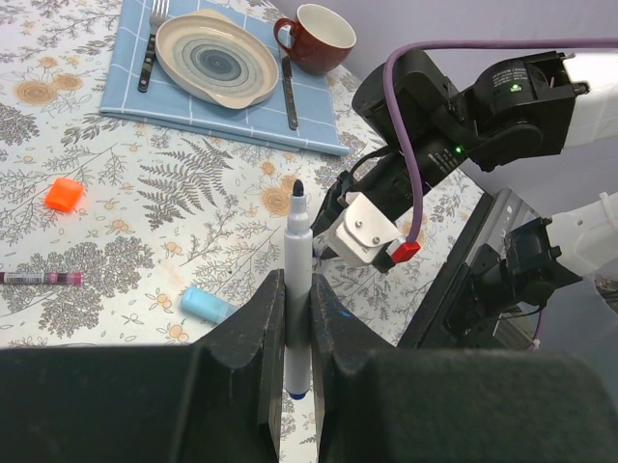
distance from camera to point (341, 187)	402mm
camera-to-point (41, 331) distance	325mm
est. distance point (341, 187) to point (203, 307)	187mm
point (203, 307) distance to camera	375mm
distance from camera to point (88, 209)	396mm
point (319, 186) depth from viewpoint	548mm
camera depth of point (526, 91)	294mm
